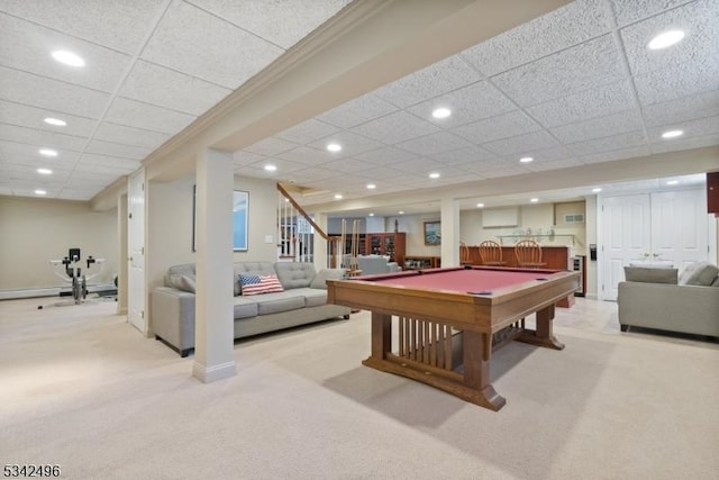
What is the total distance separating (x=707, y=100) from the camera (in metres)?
2.62

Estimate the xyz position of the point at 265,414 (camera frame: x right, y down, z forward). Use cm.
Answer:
(-63, 117, 230)

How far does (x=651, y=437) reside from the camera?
202 cm

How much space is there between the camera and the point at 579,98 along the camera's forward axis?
8.52 feet

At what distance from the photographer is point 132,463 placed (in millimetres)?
1789

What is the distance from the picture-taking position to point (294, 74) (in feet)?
6.64

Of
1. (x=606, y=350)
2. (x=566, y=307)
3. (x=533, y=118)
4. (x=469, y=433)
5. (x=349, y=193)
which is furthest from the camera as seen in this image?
(x=349, y=193)

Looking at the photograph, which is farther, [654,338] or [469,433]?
[654,338]

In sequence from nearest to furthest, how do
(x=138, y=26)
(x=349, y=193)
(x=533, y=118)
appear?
(x=138, y=26), (x=533, y=118), (x=349, y=193)

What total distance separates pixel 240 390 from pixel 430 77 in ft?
8.81

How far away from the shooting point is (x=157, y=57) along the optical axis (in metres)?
1.97

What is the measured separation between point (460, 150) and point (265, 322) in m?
3.05

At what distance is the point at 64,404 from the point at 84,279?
5.83m

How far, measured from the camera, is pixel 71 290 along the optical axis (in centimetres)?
790

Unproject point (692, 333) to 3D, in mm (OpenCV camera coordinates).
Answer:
(3952, 1106, 4082)

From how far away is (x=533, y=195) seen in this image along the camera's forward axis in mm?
7207

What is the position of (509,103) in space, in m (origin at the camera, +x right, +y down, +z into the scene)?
(1.18, -1.07, 2.71)

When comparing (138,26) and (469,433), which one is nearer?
(138,26)

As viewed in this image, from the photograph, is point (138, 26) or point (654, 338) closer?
point (138, 26)

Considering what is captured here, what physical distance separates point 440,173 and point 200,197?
3.55 meters

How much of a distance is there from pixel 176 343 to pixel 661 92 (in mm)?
4701

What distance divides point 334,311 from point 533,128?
3.33m

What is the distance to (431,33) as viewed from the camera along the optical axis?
140 cm
